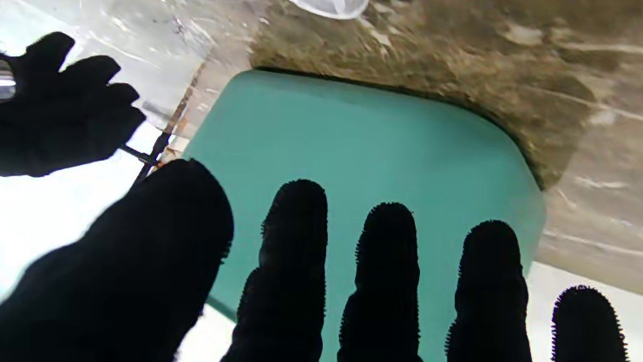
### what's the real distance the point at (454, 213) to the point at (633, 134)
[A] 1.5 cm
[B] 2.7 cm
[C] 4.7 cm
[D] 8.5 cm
D

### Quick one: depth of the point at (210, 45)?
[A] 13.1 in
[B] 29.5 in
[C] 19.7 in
A

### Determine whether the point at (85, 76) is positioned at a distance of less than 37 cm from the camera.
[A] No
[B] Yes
B

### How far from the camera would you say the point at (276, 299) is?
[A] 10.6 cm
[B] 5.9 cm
A

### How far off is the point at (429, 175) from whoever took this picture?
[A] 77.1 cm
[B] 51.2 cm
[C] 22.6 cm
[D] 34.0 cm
C

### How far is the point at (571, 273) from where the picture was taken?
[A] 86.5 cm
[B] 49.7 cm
B

